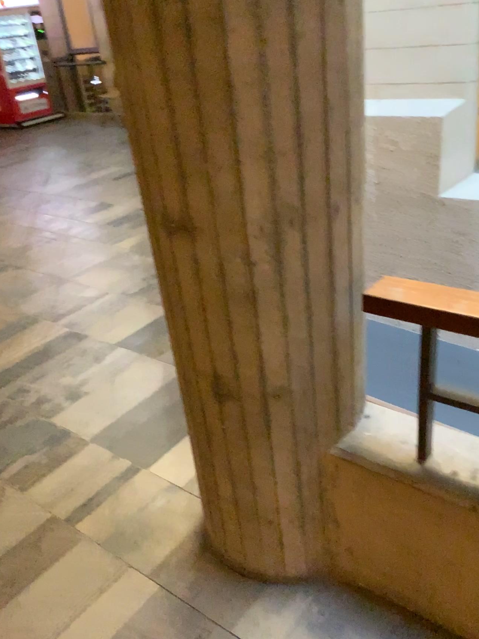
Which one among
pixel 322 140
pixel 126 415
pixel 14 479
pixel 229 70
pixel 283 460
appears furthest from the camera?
pixel 126 415

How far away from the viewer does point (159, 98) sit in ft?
3.79

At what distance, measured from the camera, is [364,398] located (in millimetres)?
1683

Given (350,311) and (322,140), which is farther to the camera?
(350,311)

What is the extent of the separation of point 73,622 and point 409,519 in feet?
3.29

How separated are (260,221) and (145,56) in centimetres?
38

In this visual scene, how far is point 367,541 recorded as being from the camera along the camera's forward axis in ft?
5.33

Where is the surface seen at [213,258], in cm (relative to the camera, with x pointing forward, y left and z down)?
(128, 6, -13)

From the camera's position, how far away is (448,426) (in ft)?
5.09

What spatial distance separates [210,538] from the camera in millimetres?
1831

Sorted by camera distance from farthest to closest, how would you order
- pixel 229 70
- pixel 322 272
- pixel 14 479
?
pixel 14 479 → pixel 322 272 → pixel 229 70

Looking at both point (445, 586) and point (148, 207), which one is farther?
point (445, 586)

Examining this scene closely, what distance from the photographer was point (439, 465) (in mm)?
1443

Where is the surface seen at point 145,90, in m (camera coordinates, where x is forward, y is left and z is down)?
(1.16, 0.18, -0.45)

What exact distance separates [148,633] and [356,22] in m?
1.62

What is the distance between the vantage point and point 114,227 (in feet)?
16.3

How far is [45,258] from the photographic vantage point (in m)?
4.46

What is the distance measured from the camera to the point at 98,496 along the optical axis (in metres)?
2.15

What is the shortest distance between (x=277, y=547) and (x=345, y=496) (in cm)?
27

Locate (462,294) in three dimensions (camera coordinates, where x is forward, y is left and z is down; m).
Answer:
(1.25, -0.47, -0.05)

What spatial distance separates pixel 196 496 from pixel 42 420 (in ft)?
3.03

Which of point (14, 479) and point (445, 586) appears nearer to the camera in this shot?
point (445, 586)

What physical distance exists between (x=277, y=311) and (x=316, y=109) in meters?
0.43
